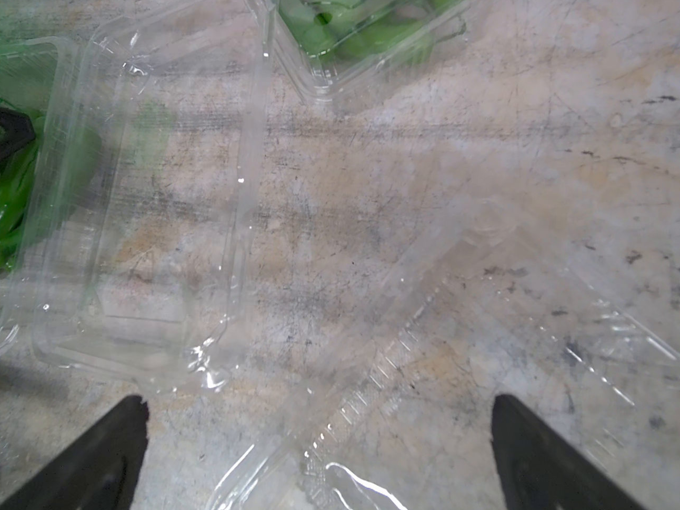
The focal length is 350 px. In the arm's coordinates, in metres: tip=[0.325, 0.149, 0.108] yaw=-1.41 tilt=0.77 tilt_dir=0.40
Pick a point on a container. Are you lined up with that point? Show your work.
Container: pixel (489, 318)
Where the gripper would land if it went straight down: (360, 376)
Error right in the picture ≈ 0.067 m
Error up in the picture ≈ 0.028 m
Picture right, in the arm's axes = (cos(yaw), sin(yaw)) = (cos(-1.41), sin(-1.41)) = (0.160, -0.987)
Picture up, in the arm's axes = (-sin(yaw), cos(yaw)) = (0.987, 0.160)
Move = error right * picture right + error up * picture up = 0.067 * (0.160, -0.987) + 0.028 * (0.987, 0.160) = (0.038, -0.062) m
New position = tip + move = (0.325, 0.149) + (0.038, -0.062) = (0.363, 0.087) m
Length of the move = sqrt(0.038^2 + (-0.062)^2) = 0.073 m
Lined up (within 0.02 m)? 0.073 >= 0.02, so no
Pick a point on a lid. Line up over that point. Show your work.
Lid: pixel (145, 252)
Where the gripper would land if it went straight down: (360, 376)
Error right in the picture ≈ -0.139 m
Error up in the picture ≈ 0.066 m
Picture right, in the arm's axes = (cos(yaw), sin(yaw)) = (cos(-1.41), sin(-1.41)) = (0.160, -0.987)
Picture up, in the arm's axes = (-sin(yaw), cos(yaw)) = (0.987, 0.160)
Move = error right * picture right + error up * picture up = -0.139 * (0.160, -0.987) + 0.066 * (0.987, 0.160) = (0.043, 0.148) m
New position = tip + move = (0.325, 0.149) + (0.043, 0.148) = (0.368, 0.297) m
Length of the move = sqrt(0.043^2 + 0.148^2) = 0.154 m
Lined up already (within 0.02 m)? 0.154 >= 0.02, so no
